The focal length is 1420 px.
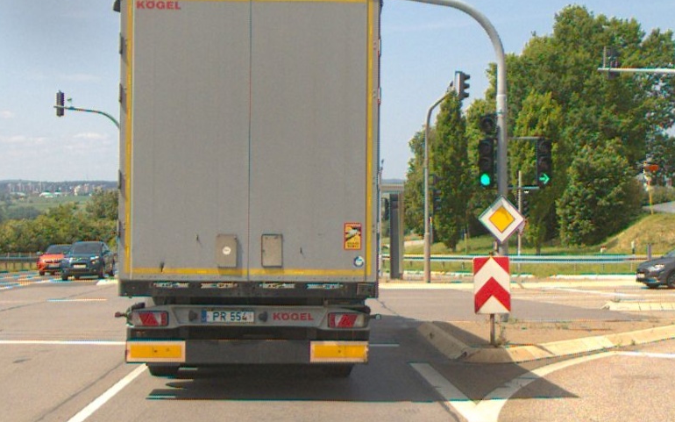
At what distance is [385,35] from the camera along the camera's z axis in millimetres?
13452

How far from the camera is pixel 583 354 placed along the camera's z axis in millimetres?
19923

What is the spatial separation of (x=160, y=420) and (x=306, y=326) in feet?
6.08

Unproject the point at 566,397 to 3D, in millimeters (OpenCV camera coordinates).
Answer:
(2343, 1820, 14500)

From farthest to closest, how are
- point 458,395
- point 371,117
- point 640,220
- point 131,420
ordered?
point 640,220 > point 458,395 > point 371,117 > point 131,420

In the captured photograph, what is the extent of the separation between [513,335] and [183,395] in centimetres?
843

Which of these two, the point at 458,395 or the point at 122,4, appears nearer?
the point at 122,4

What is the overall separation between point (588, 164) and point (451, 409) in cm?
6236

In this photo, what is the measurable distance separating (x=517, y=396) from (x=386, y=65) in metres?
3.61

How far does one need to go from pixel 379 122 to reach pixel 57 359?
702 cm

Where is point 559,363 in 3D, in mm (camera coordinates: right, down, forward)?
(2899, 1902, 18547)

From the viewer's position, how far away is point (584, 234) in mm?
76069

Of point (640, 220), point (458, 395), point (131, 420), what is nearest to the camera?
point (131, 420)

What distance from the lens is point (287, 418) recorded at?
12.5 metres

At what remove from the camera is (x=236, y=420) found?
12.4 metres

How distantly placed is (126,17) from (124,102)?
2.47ft

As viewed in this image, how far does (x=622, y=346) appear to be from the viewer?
71.2 feet

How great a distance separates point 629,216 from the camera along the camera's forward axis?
3010 inches

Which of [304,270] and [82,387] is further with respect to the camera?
[82,387]

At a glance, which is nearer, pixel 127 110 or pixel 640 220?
pixel 127 110

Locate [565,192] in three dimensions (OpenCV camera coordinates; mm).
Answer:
(12208, -937, 76103)

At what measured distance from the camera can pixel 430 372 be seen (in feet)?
56.6

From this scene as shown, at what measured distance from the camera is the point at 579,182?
74761 mm
